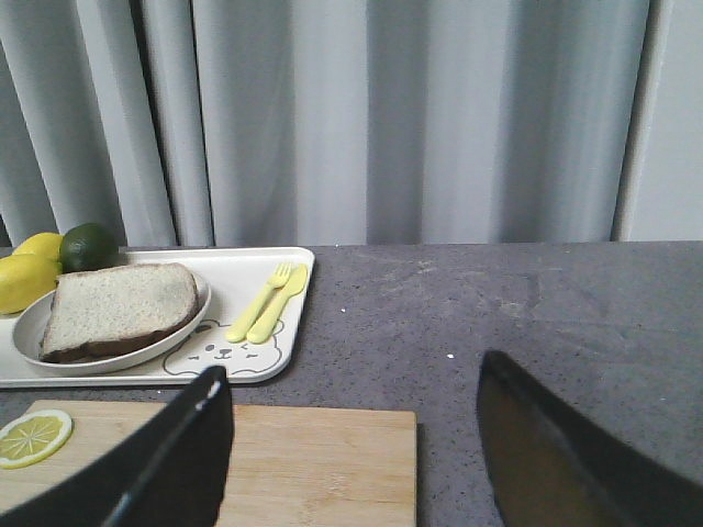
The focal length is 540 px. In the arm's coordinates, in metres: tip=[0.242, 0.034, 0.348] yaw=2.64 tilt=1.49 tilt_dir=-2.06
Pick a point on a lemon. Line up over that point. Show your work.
Lemon: at (35, 434)
Where the gripper would land: below the picture
Gap right in the picture ≈ -0.271 m
Gap up in the picture ≈ 0.229 m
Picture right, in the arm's axes = (cos(yaw), sin(yaw)) = (cos(2.64), sin(2.64)) = (-0.877, 0.481)
Picture up, in the arm's axes = (-sin(yaw), cos(yaw)) = (-0.481, -0.877)
Move = gap right × picture right + gap up × picture up = -0.271 × (-0.877, 0.481) + 0.229 × (-0.481, -0.877) = (0.128, -0.331) m
Target = tip + move = (0.242, 0.034) + (0.128, -0.331) = (0.370, -0.297) m
Distance to move = √(0.128² + (-0.331)²) = 0.355 m
Already lined up (within 0.02 m)? 0.355 ≥ 0.02, so no
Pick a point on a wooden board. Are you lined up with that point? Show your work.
Wooden board: at (309, 467)
Where the gripper would land: below the picture
Gap right in the picture ≈ -0.055 m
Gap up in the picture ≈ 0.189 m
Picture right, in the arm's axes = (cos(yaw), sin(yaw)) = (cos(2.64), sin(2.64)) = (-0.877, 0.481)
Picture up, in the arm's axes = (-sin(yaw), cos(yaw)) = (-0.481, -0.877)
Move = gap right × picture right + gap up × picture up = -0.055 × (-0.877, 0.481) + 0.189 × (-0.481, -0.877) = (-0.043, -0.192) m
Target = tip + move = (0.242, 0.034) + (-0.043, -0.192) = (0.199, -0.158) m
Distance to move = √((-0.043)² + (-0.192)²) = 0.197 m
Lined up (within 0.02 m)? 0.197 ≥ 0.02, so no
